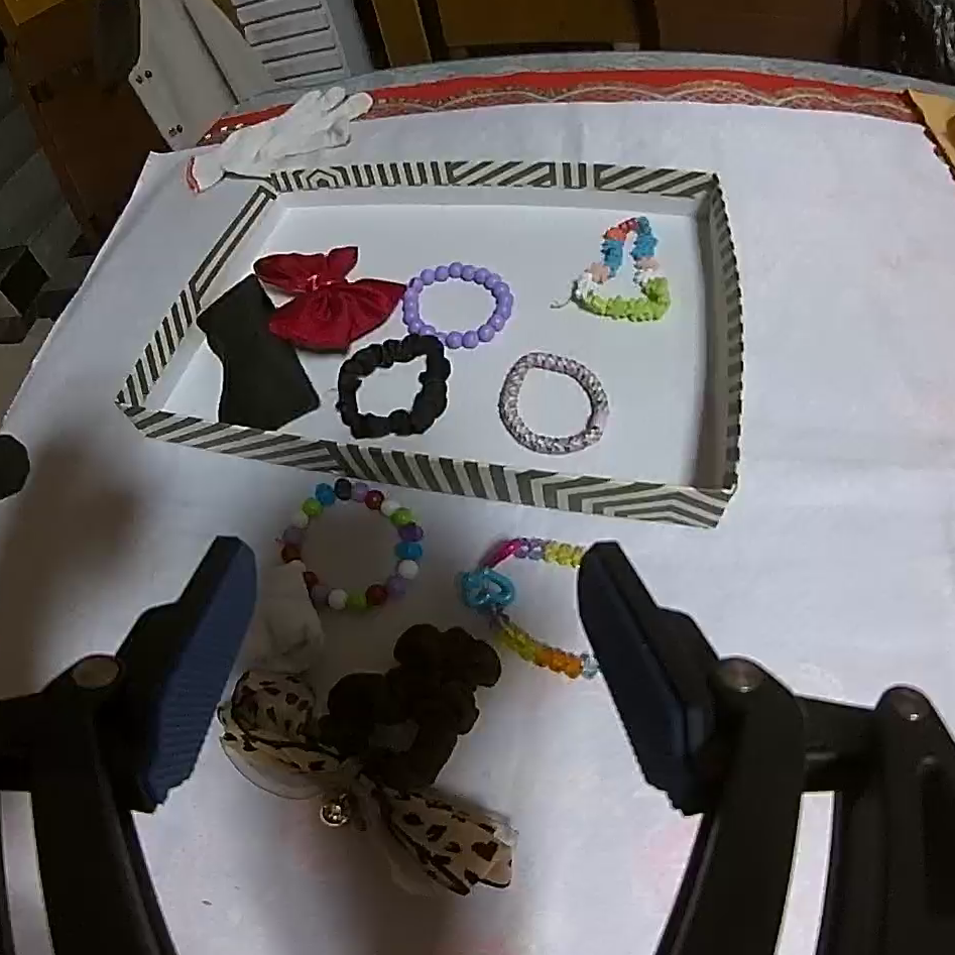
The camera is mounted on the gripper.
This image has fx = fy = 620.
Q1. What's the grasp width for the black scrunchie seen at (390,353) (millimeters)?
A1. 58

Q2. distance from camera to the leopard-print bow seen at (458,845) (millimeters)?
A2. 167

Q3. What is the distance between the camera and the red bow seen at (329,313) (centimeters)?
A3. 35.9

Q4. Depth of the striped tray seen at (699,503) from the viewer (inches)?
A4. 9.1

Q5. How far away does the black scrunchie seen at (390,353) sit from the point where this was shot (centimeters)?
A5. 34.0

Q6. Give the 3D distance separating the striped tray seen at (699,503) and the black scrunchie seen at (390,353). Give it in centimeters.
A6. 18.2

